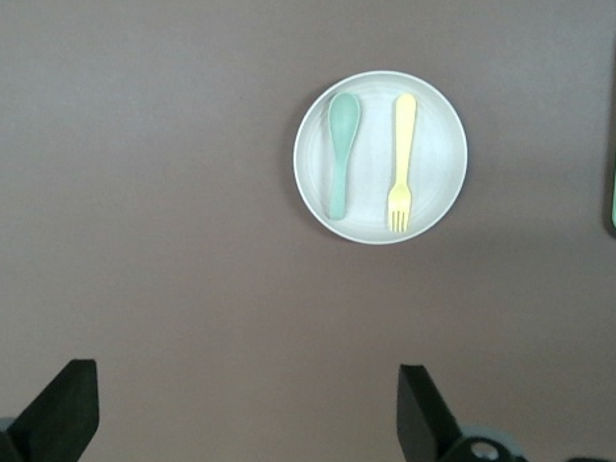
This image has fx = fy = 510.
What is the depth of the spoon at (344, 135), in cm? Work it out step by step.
Real span ≈ 14.2 cm
Endpoints: (344, 92), (344, 213)
Span in pixels = 213 - 92 = 121 px
Distance from the camera = focal length · real span / span in pixels = 510 · 14.2 / 121 = 59.9 cm
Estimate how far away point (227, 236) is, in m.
0.628
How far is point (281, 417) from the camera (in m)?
0.659
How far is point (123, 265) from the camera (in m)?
0.636
